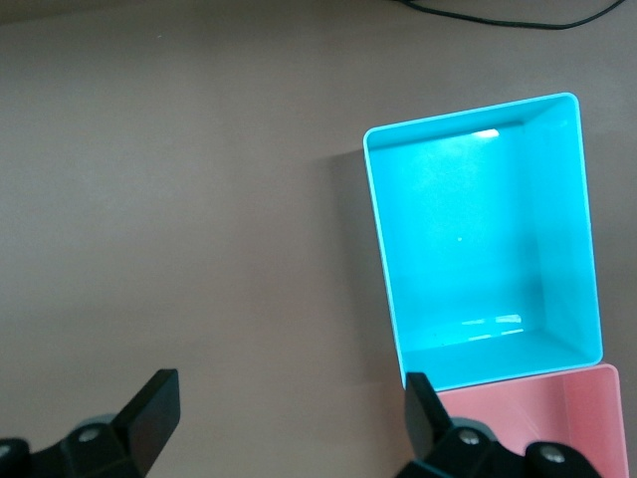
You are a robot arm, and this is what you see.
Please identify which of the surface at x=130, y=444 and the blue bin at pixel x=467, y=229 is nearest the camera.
the surface at x=130, y=444
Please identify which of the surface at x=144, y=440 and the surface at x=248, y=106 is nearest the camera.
the surface at x=144, y=440
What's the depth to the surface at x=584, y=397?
20.8 inches
